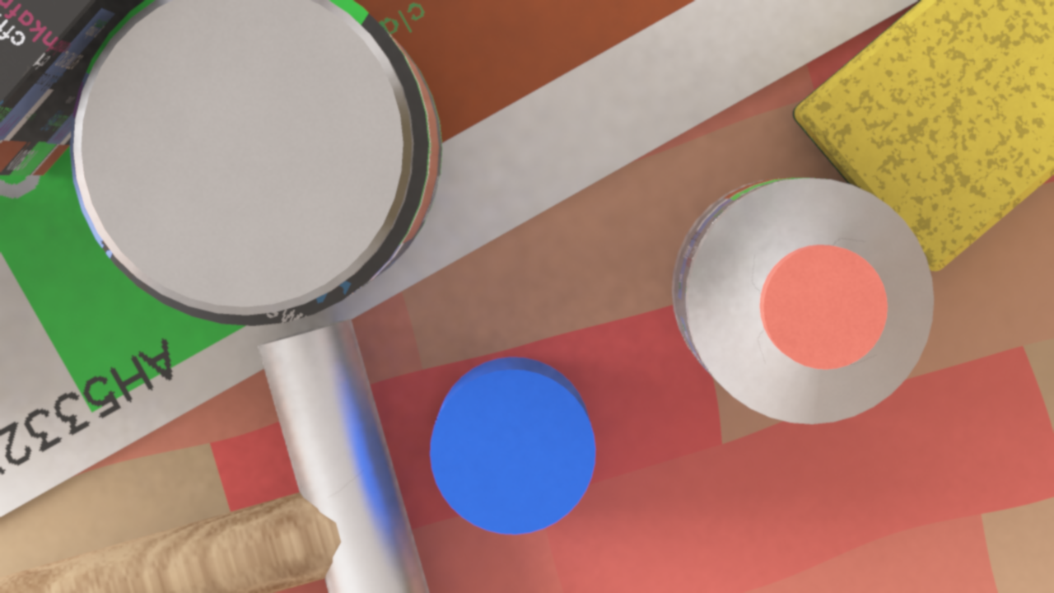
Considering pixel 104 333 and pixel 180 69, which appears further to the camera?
pixel 104 333

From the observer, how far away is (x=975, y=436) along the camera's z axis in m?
0.892

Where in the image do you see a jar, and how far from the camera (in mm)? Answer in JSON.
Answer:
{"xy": [254, 154], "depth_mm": 738}

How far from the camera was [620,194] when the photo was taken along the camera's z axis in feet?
2.919

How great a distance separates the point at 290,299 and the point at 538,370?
0.412ft

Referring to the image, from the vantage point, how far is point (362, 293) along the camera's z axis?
889mm

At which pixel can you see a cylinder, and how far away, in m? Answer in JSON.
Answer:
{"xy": [513, 446], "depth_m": 0.833}

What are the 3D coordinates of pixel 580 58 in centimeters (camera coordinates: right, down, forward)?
(1.5, -6.7, 88.6)

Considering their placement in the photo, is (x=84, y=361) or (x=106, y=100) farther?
(x=84, y=361)

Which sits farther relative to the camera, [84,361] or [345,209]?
[84,361]

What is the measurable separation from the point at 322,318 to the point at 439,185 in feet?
0.163

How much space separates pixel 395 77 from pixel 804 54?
18.4cm

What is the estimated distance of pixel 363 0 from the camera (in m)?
0.886

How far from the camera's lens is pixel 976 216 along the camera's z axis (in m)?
0.864

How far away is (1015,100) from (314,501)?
0.726 feet

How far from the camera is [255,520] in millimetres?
870

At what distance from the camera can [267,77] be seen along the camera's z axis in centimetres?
73.7

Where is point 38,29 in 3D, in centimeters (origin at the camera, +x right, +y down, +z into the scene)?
(-11.3, -6.2, 73.0)

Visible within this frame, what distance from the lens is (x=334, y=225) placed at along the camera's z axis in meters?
0.738
